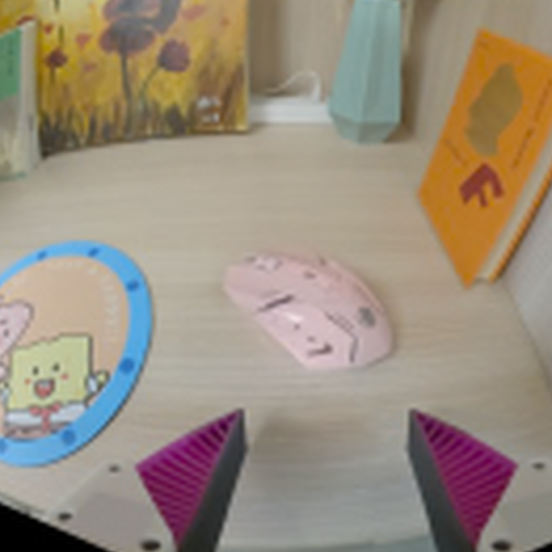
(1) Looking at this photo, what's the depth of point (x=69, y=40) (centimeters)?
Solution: 37.4 centimeters.
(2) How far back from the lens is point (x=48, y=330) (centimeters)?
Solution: 24.9 centimeters.
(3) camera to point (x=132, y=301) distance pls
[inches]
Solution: 10.6 inches.
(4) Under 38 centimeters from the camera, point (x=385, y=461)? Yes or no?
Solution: Yes.
